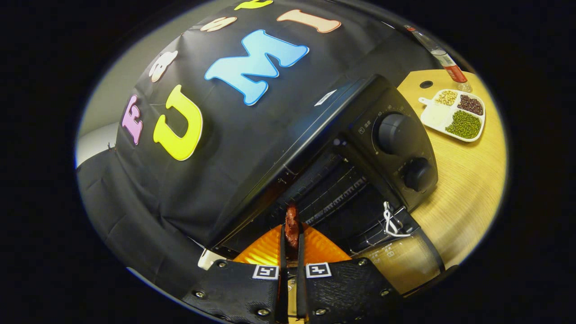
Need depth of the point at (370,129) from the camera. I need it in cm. 9.2 cm.
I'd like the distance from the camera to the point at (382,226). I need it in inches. 5.2 in.
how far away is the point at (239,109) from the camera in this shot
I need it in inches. 17.3 in.
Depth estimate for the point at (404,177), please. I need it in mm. 110 mm.
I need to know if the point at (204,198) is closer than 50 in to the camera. Yes.
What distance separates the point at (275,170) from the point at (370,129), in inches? 3.1 in.
